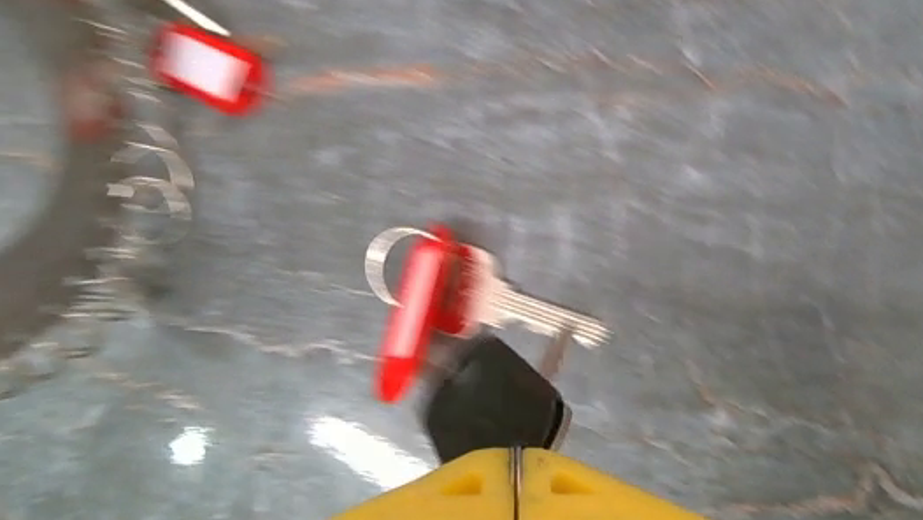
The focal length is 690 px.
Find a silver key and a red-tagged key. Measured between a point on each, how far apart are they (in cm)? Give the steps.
Silver key: pixel (497, 303), depth: about 18.5 cm
Red-tagged key: pixel (200, 64), depth: about 23.3 cm
Gap across the image: about 12.8 cm
Depth gap = 23.3 - 18.5 = 4.8 cm
Distance = sqrt(gap across the image^2 + depth gap^2) = sqrt(12.8^2 + 4.8^2) = 13.7 cm
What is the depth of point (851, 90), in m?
0.17
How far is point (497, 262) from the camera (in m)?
0.19
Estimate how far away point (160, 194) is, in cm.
23.6
